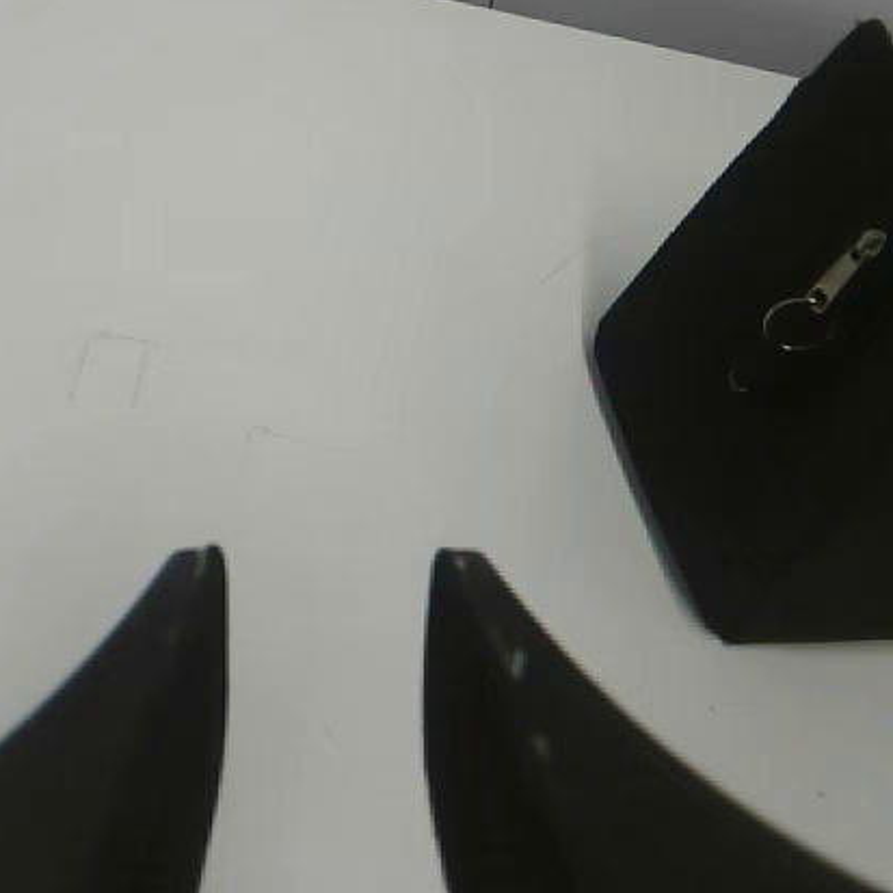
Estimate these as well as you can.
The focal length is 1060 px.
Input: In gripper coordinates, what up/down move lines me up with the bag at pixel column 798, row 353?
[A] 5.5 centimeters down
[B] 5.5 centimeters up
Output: A
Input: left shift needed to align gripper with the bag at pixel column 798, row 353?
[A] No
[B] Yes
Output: A
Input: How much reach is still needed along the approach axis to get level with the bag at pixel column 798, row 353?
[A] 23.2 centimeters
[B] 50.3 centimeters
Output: A
